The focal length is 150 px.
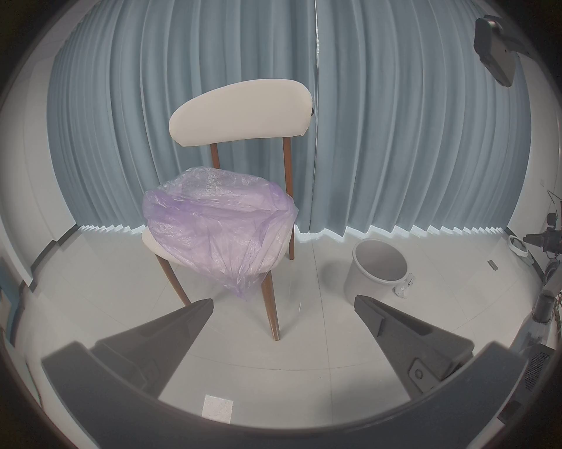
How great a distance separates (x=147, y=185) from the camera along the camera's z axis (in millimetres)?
819

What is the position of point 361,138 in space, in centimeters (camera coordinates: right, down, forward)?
(42.8, -46.0, 68.2)

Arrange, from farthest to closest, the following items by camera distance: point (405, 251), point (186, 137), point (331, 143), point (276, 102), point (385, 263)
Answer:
point (405, 251) > point (331, 143) > point (385, 263) > point (186, 137) > point (276, 102)

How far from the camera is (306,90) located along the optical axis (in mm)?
306

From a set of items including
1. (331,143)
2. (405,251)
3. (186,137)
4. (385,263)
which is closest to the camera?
(186,137)

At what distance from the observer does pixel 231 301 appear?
0.614 metres

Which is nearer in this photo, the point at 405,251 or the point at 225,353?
the point at 225,353

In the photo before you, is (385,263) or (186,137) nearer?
(186,137)

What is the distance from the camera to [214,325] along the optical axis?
513 mm

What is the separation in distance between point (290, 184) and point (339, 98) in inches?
20.54

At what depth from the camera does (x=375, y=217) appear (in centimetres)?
94.1

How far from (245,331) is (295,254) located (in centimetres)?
47.8

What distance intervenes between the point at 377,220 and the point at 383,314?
1077mm

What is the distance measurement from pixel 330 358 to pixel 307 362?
0.082 metres

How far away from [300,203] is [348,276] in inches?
18.37

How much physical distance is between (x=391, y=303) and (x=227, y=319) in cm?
72.5

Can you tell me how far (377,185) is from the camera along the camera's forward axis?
0.751 m

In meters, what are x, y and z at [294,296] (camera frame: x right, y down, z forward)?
(0.057, 0.317, 0.636)

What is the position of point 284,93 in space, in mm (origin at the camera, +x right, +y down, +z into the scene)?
(8, -352, 325)

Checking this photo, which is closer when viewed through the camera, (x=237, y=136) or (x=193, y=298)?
(x=237, y=136)

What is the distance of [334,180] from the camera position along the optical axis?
797mm

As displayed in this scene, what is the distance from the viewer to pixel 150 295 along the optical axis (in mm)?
579

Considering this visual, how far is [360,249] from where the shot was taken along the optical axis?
58.3cm
